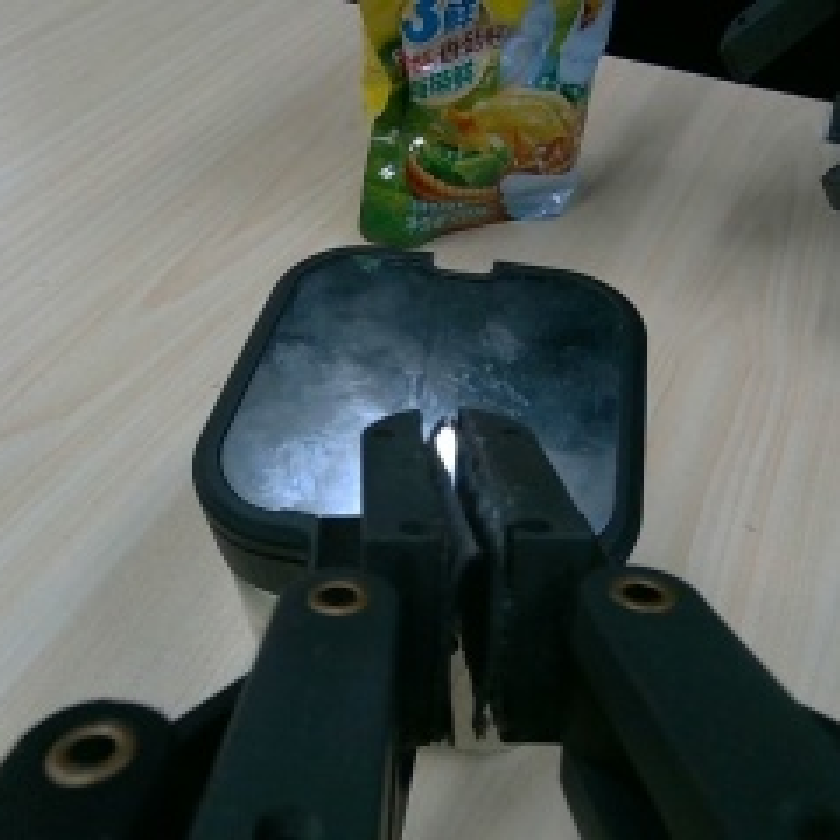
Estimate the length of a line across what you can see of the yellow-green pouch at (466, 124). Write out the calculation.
Physical size: about 8.1 cm
Endpoints: (369, 124), (582, 124)
Apparent size = 582 - 369 = 213 px
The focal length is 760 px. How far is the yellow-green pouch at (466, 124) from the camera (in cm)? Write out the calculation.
Distance = focal length * physical size / apparent size = 760 * 8.1 / 213 = 28.9 cm
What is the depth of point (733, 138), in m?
0.346
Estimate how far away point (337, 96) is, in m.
0.380
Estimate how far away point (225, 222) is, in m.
0.312
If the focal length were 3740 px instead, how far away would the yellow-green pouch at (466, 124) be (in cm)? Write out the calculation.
Distance = focal length * physical size / apparent size = 3740 * 8.1 / 213 = 142.2 cm
